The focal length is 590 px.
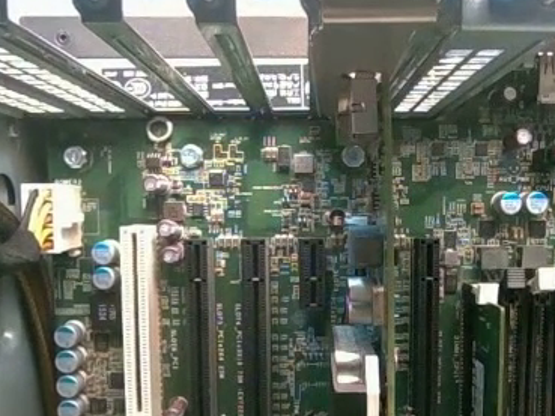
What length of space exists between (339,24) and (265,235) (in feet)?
0.385

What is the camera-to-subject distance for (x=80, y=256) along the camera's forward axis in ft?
0.723

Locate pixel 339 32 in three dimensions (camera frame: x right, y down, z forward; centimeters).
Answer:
(1.2, -3.3, 11.4)

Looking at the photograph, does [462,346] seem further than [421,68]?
Yes

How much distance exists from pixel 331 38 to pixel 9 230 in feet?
0.386

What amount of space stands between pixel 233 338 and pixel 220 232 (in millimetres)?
40

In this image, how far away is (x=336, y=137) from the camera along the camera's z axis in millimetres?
216

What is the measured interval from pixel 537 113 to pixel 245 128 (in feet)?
0.345

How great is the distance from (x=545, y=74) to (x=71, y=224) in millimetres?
169

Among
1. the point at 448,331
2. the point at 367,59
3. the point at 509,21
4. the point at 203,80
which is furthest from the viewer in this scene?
the point at 448,331

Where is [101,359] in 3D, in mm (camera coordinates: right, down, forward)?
(-64, 56, 220)

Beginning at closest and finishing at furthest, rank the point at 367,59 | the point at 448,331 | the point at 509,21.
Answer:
1. the point at 509,21
2. the point at 367,59
3. the point at 448,331

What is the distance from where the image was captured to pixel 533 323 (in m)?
0.206

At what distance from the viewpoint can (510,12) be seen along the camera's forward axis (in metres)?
0.106

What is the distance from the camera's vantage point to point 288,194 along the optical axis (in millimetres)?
217

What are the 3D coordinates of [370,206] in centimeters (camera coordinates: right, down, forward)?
(3.4, 0.0, 21.5)

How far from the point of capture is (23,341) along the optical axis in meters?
0.214

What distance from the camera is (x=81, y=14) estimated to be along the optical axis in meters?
0.111

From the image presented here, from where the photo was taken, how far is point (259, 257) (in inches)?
8.50

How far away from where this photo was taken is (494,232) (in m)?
0.212

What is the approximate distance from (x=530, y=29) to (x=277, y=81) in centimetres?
11.3

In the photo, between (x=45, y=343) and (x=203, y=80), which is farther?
(x=45, y=343)

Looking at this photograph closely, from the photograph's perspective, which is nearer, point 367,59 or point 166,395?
point 367,59
